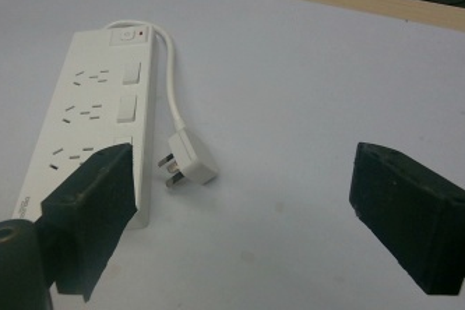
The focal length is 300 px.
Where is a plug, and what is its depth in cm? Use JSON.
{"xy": [192, 161], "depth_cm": 20.6}
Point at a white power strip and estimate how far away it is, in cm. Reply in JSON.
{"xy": [102, 104], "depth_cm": 25.6}
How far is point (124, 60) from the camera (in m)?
0.29
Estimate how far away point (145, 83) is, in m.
0.27
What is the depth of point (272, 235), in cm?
20.8
